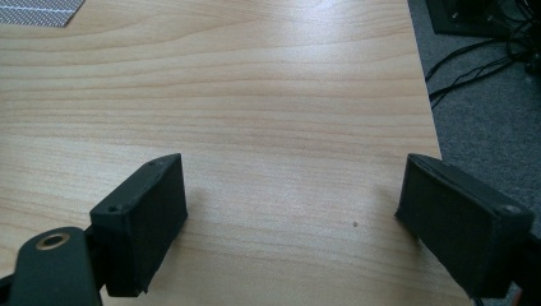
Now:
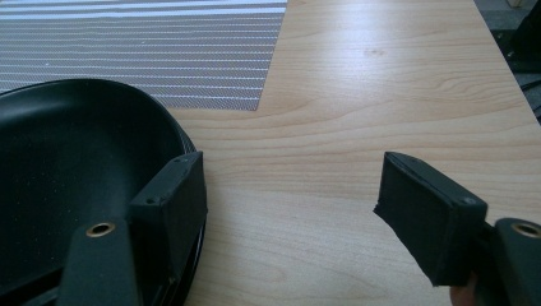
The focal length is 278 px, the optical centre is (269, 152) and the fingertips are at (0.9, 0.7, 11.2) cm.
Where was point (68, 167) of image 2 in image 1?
out of view
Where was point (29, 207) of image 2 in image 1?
out of view
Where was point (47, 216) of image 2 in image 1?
out of view
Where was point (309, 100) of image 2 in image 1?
[144, 16]
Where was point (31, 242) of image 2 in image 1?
out of view
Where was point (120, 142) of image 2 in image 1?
out of view
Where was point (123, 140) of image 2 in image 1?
out of view
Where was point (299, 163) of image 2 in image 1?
[98, 99]
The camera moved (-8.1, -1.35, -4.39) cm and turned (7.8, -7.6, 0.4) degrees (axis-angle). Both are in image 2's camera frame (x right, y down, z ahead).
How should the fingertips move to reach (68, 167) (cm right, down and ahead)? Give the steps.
Same point in image 1: out of view, so can't triangulate
Estimated depth ≈ 17.8 cm
Right of the camera = (x − centre x) × depth ÷ focal length = (68 − 269) × 17.8 ÷ 278 = -12.9 cm
Down from the camera = (y − centre y) × depth ÷ focal length = (167 − 152) × 17.8 ÷ 278 = 1.0 cm
Offset = (right, down, depth) − fingertips = (-12.9, 1.0, 17.8) − (0.9, 0.7, 11.2) = (-13.8, 0.3, 6.6) cm
Between the fingers? no
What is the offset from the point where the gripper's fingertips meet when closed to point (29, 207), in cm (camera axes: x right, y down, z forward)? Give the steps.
Same point in image 1: out of view, so can't triangulate
Estimated depth ≈ 16.6 cm
Right of the camera ≈ -14.5 cm
Down from the camera ≈ 3.3 cm
Offset = (right, down, depth) − fingertips = (-14.5, 3.3, 16.6) − (0.9, 0.7, 11.2) = (-15.4, 2.6, 5.4) cm
Between the fingers? no
